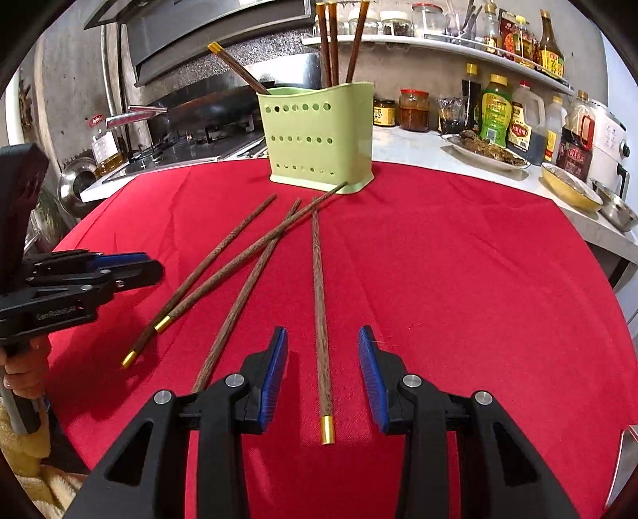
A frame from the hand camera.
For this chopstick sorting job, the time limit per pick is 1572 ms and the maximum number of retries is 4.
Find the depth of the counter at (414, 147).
470 millimeters.

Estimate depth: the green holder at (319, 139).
259 millimeters.

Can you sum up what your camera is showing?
A gripper is held over a cloth-covered table where some chopsticks lie loose near a holder, with a kitchen behind.

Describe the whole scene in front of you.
A table covered in a red cloth fills most of the view, with four chopsticks lying on it and more standing in a green holder. Behind it is a kitchen with a stove, a counter crowded with bottles and a shelf of jars. Black gripper jaws with blue tips reach in from the bottom, and another gripper is visible at the left.

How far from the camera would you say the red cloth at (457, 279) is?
179 millimeters.

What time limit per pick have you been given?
The time limit per pick is 1572 ms.

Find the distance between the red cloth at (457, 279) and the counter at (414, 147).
419 millimeters.

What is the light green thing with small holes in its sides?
It is a plastic holder with some chopsticks standing in it.

